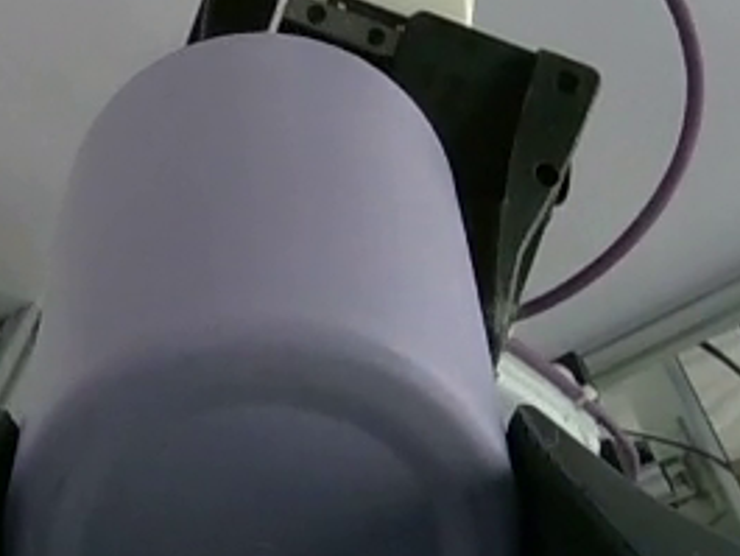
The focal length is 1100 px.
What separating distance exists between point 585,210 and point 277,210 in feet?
2.486

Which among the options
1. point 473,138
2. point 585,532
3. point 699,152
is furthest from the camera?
point 699,152

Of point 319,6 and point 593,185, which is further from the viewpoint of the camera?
point 593,185

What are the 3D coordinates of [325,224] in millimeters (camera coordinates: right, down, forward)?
(-6, -7, 138)

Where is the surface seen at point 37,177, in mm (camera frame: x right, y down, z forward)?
(-261, -79, 841)

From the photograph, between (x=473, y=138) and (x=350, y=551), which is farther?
(x=473, y=138)

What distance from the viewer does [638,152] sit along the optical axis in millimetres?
853

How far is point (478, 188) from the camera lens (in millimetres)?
329

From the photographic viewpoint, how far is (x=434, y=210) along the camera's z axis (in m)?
0.162

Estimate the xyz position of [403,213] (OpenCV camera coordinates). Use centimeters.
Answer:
(0.4, -0.9, 15.2)

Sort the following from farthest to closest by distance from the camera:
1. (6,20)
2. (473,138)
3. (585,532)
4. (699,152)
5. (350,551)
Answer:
(699,152) → (6,20) → (473,138) → (350,551) → (585,532)

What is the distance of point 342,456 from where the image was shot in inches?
4.76

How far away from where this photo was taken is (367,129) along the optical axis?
168 mm

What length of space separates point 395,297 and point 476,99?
21.6 centimetres

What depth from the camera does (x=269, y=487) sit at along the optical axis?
121 millimetres

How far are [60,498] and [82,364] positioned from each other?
0.015 metres

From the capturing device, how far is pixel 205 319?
12.0 centimetres

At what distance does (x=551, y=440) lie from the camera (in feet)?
0.421

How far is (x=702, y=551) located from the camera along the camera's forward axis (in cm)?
9.5

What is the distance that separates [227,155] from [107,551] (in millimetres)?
58

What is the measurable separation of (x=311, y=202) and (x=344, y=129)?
2.6 cm

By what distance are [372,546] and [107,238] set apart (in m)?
0.054

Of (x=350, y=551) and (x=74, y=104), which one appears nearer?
(x=350, y=551)
